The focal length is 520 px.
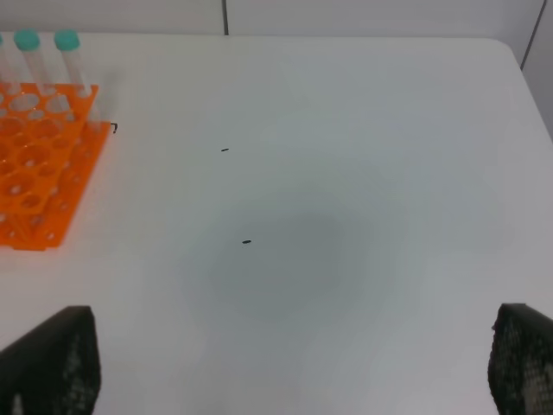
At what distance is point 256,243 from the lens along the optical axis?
0.467m

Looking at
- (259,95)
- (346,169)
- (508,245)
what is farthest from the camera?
(259,95)

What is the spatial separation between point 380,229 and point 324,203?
0.058 meters

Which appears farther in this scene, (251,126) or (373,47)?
(373,47)

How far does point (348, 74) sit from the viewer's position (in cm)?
63.1

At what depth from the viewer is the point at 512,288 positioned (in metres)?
0.441

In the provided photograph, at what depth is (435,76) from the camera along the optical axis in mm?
632

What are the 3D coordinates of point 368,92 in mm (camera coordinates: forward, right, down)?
(609, 104, -133)

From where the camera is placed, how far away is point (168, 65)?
637mm

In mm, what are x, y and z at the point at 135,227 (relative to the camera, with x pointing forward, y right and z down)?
(477, -129, 18)

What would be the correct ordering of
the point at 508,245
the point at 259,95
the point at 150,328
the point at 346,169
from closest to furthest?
the point at 150,328 → the point at 508,245 → the point at 346,169 → the point at 259,95

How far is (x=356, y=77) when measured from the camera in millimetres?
628

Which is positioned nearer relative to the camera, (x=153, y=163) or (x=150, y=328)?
(x=150, y=328)

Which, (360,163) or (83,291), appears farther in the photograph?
(360,163)

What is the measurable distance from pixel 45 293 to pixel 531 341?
40.9 centimetres

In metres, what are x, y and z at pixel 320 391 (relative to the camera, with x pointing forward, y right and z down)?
(0.382, 0.031, 0.132)

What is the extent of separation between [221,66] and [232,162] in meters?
0.167

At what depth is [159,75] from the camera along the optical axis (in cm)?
62.4

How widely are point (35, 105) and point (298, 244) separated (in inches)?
11.31

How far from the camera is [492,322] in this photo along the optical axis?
420 millimetres

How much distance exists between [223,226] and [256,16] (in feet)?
1.061

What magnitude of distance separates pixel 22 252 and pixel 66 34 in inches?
8.09

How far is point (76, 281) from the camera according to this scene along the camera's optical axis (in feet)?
1.441
